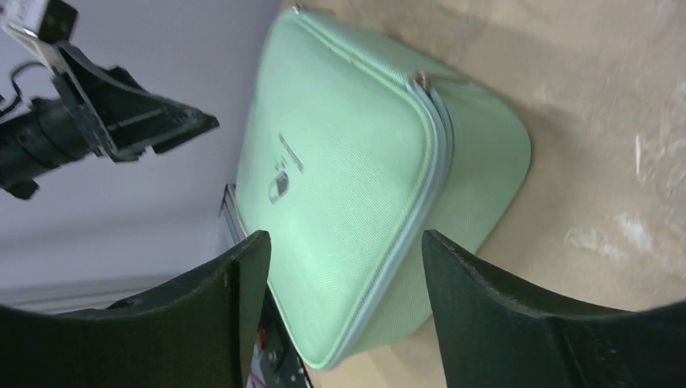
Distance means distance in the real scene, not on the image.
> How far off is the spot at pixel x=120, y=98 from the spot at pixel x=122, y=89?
0.8 cm.
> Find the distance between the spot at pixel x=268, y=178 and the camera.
31.0 cm.
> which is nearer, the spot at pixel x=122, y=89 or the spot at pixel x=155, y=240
The spot at pixel x=122, y=89.
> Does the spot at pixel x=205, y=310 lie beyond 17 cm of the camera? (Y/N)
N.
